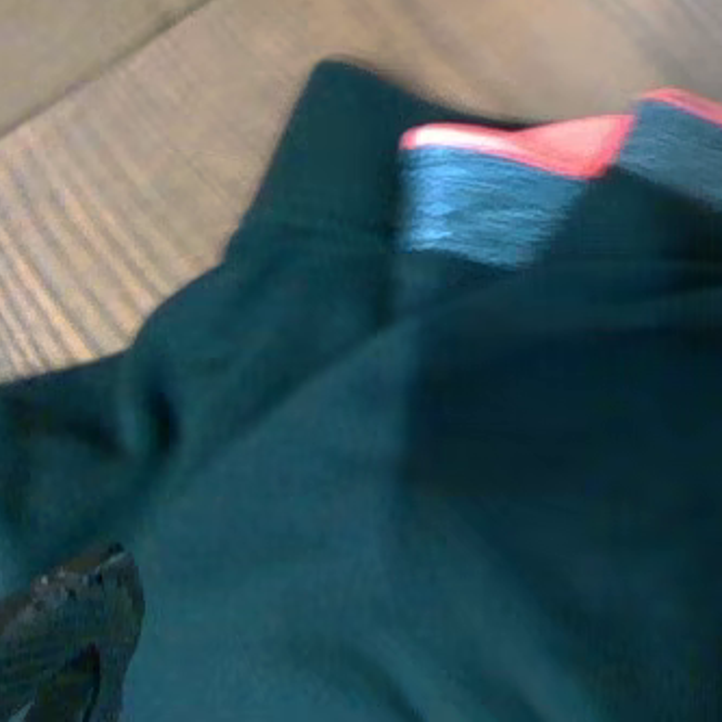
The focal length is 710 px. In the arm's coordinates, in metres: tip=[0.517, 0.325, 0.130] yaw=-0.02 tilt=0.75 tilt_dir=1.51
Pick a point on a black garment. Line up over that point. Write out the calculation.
Black garment: pixel (449, 469)
Going straight down, the gripper lands at: (429, 563)
Error right in the picture ~ 0.004 m
Error up in the picture ~ 0.027 m
Picture right, in the arm's axes = (cos(yaw), sin(yaw)) = (cos(-0.02), sin(-0.02)) = (1.000, -0.020)
Picture up, in the arm's axes = (-sin(yaw), cos(yaw)) = (0.020, 1.000)
Move = error right * picture right + error up * picture up = 0.004 * (1.000, -0.020) + 0.027 * (0.020, 1.000) = (0.005, 0.027) m
New position = tip + move = (0.517, 0.325) + (0.005, 0.027) = (0.522, 0.352) m
Distance to move = sqrt(0.005**2 + 0.027**2) = 0.027 m
Lined up before moving (within 0.02 m)? 0.027 >= 0.02, so no
